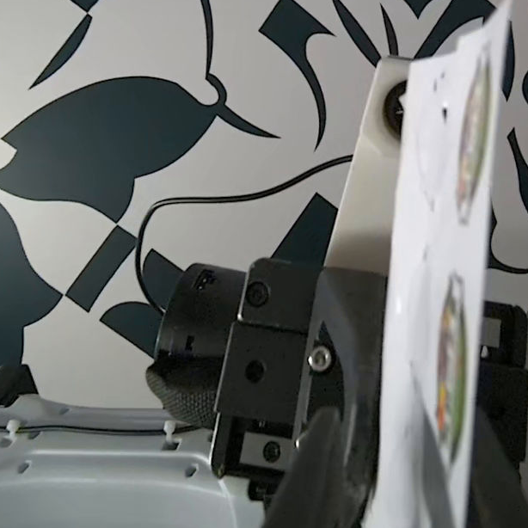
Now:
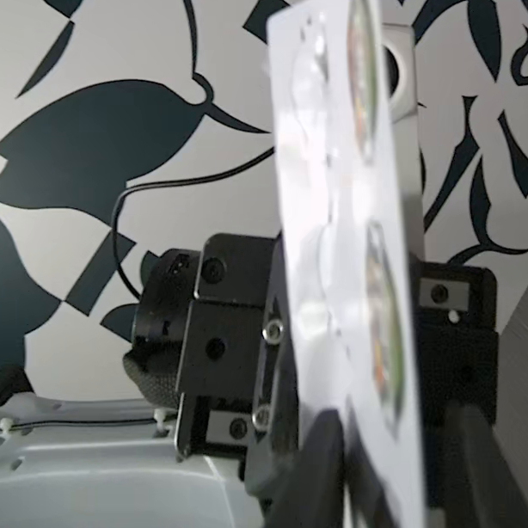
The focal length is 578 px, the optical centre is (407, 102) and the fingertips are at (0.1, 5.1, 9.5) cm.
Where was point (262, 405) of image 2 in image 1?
[305, 432]
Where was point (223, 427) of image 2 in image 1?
[256, 450]
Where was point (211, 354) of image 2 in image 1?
[250, 377]
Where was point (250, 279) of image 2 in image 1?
[293, 305]
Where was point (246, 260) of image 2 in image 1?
[290, 285]
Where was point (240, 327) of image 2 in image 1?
[280, 351]
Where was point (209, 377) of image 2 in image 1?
[246, 399]
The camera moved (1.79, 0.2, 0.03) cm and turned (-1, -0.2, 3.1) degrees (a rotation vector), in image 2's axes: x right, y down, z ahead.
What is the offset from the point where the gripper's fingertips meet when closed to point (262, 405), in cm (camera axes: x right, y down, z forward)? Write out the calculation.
Same point in image 1: (305, 432)
Lens distortion: small
Without the rotation = (305, 432) rotated by (1, 0.2, -3.1) degrees = (326, 423)
Disparity in x = 326 − 262 = 64 px
Pixels from centre = 326 − 407 = -81 px
Depth = (focal length × move right − pixels from centre × move ahead) / disparity = (578 × 1.79 − (-81) × 0.03) / 64 = (1034.62 − (-2.43)) / 64 = 1037.05 / 64 = 16.2 cm
Right of the camera ≈ -4.0 cm
Down from the camera ≈ 7.9 cm
Offset = (right, down, depth) − fingertips = (-4.0, 7.9, 16.2) − (0.1, 5.1, 9.5) = (-4.1, 2.8, 6.7) cm
Is that point where the fingertips would close? no
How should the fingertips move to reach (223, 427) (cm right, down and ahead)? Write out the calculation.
Same point in image 1: (256, 450)
Lens distortion: small
Without the rotation = (256, 450) rotated by (1, 0.2, -3.1) degrees = (278, 444)
Disparity in x = 278 − 223 = 55 px
Pixels from centre = 278 − 407 = -129 px
Depth = (focal length × move right − pixels from centre × move ahead) / disparity = (578 × 1.79 − (-129) × 0.03) / 55 = (1034.62 − (-3.87)) / 55 = 1038.49 / 55 = 18.9 cm
Right of the camera ≈ -6.0 cm
Down from the camera ≈ 9.9 cm
Offset = (right, down, depth) − fingertips = (-6.0, 9.9, 18.9) − (0.1, 5.1, 9.5) = (-6.1, 4.8, 9.4) cm
Is that point where the fingertips would close? no
